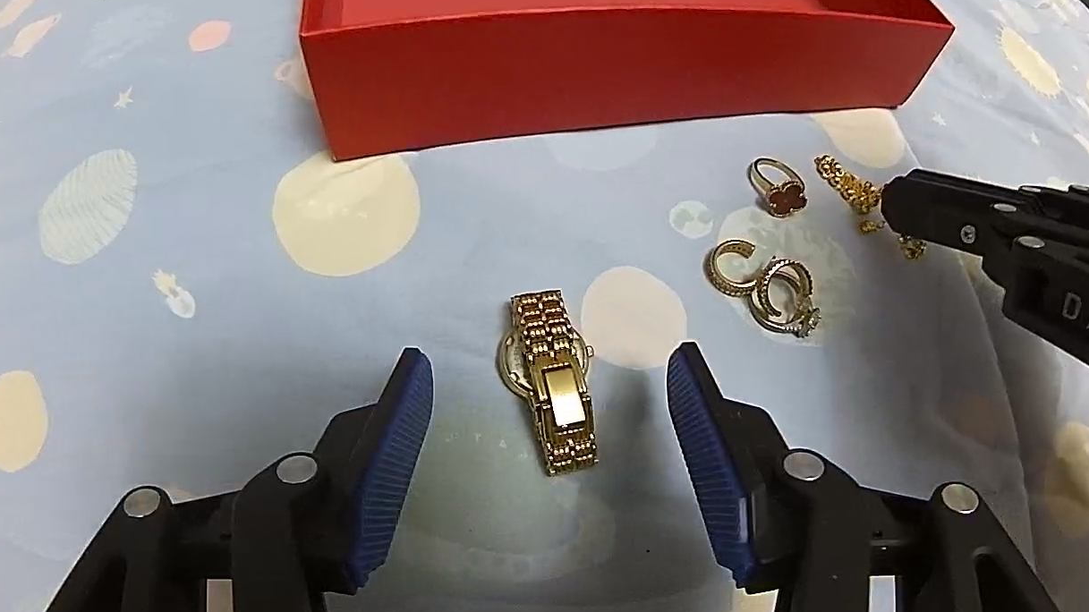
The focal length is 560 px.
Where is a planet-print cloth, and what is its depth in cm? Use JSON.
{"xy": [109, 270], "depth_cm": 13.2}
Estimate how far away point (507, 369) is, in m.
0.134
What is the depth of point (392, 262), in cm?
14.8
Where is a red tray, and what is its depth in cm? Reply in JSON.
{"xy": [561, 12], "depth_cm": 13.6}
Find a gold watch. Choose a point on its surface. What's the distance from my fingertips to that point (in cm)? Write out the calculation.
Where the fingertips would meet: pixel (551, 369), depth ≈ 13.1 cm
Gold watch: pixel (541, 359), depth ≈ 13.0 cm
Forward = object depth - fingertip depth = 13.0 - 13.1 = -0.1 cm
Right of the fingertips ≈ -0.2 cm
Down from the fingertips ≈ -0.3 cm
Straight-line distance = sqrt(forward^2 + right^2 + down^2) = sqrt((-0.1)^2 + (-0.2)^2 + (-0.3)^2) = 0.4 cm
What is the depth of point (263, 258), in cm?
14.3
